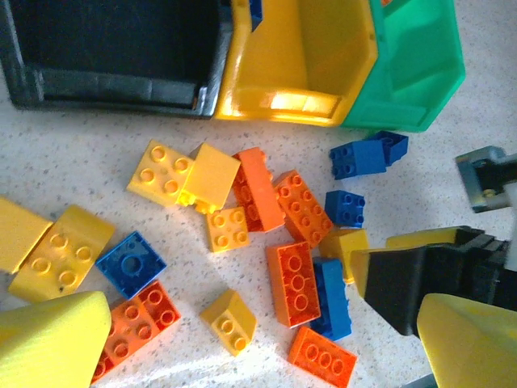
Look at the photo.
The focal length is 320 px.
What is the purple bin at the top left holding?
That bin is black, not purple, and it looks empty.
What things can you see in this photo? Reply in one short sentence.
There are yellow, orange and blue toy bricks on a speckled surface, black, yellow and green bins, and parts of a gripper.
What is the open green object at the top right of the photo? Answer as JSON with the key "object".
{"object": "plastic bin"}
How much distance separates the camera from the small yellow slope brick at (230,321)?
Roughly 21.5 centimeters.
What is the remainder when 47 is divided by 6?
The remainder is 5, since 6 times 7 is 42.
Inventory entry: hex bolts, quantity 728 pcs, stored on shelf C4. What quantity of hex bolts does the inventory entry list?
The entry lists 728 pcs of hex bolts.
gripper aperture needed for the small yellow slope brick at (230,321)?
Roughly 4.0 centimeters.
